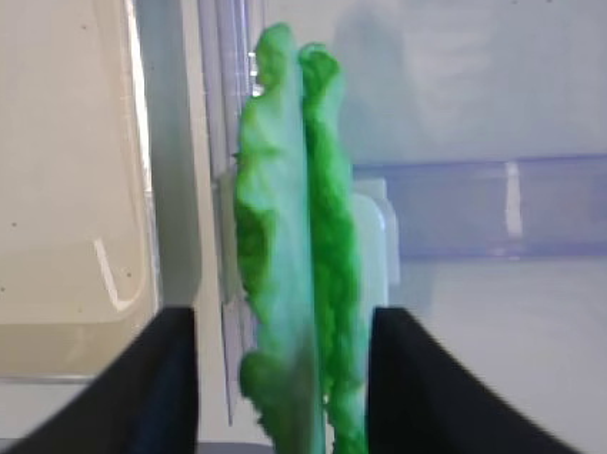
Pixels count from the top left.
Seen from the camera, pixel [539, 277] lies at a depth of twenty-four centimetres.
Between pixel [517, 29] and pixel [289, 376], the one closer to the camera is pixel [289, 376].
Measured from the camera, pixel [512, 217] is twenty-three centimetres away.
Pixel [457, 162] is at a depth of twenty-three centimetres.
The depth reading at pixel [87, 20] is twenty-two centimetres.
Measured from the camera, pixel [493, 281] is twenty-four centimetres away.
